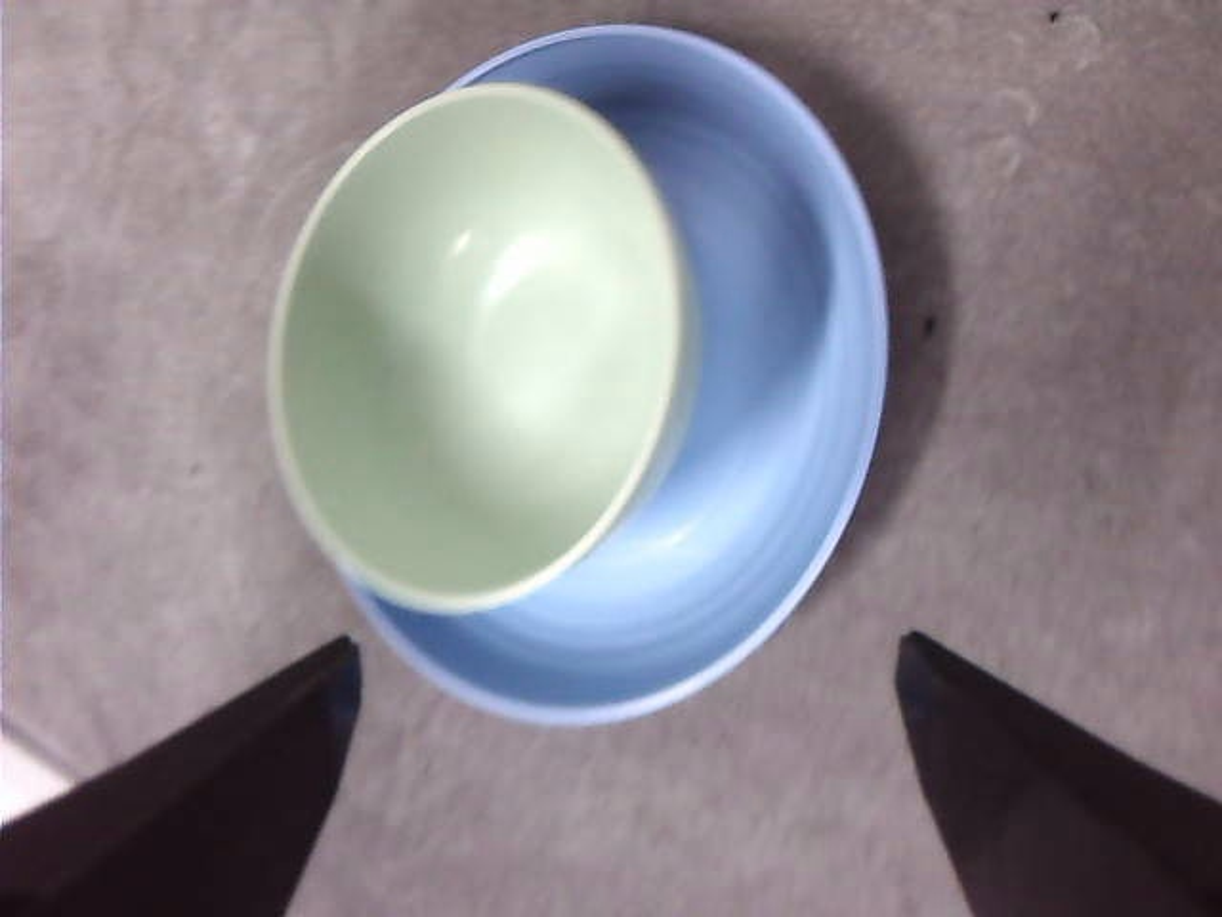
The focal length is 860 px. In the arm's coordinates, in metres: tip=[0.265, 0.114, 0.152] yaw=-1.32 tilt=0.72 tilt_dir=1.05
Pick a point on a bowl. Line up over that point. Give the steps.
Bowl: pixel (480, 344)
Spot straight below the gripper: (880, 614)
Offset right in the image ~ -0.127 m
Offset up in the image ~ 0.084 m
Image right, in the arm's axes = (cos(yaw), sin(yaw)) = (cos(-1.32), sin(-1.32)) = (0.248, -0.969)
Image up, in the arm's axes = (-sin(yaw), cos(yaw)) = (0.969, 0.248)
Move = offset right * image right + offset up * image up = -0.127 * (0.248, -0.969) + 0.084 * (0.969, 0.248) = (0.050, 0.144) m
New position = tip + move = (0.265, 0.114) + (0.050, 0.144) = (0.315, 0.258) m
Length of the move = sqrt(0.050**2 + 0.144**2) = 0.152 m
Lined up before the move (within 0.02 m)? 0.152 >= 0.02, so no
